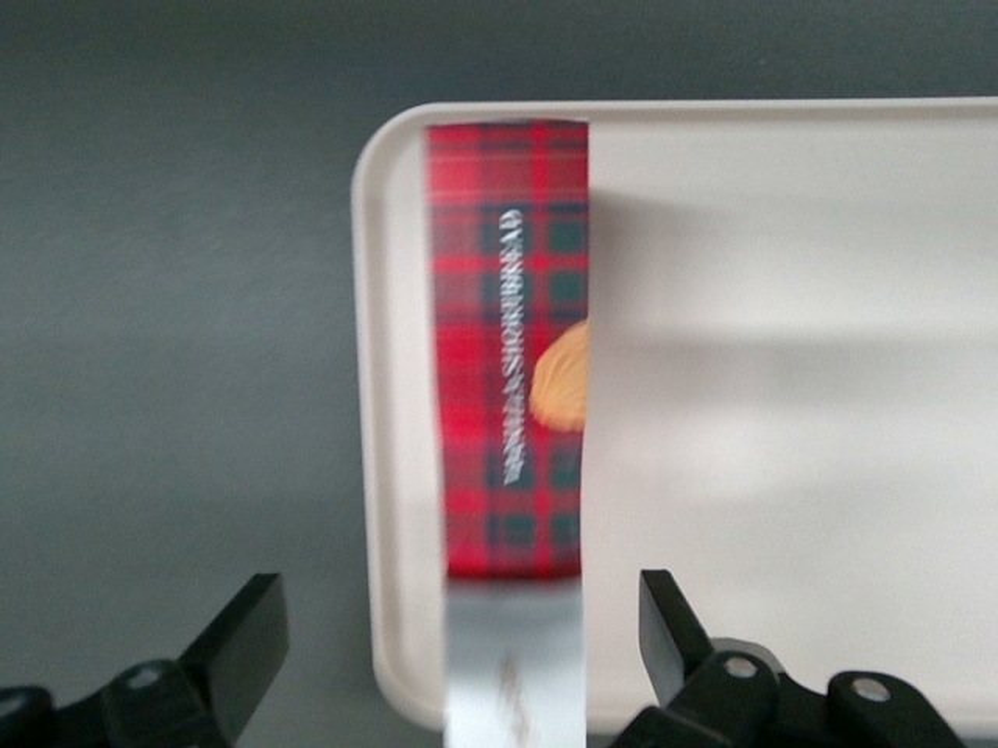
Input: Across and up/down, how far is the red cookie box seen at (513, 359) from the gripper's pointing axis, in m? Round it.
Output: 0.01 m right; 0.06 m up
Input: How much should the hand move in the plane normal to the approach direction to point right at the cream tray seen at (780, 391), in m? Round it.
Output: 0.13 m right; 0.03 m up
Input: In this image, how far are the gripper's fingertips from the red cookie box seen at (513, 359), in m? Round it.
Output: 0.06 m
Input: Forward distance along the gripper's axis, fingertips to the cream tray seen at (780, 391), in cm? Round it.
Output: 10 cm
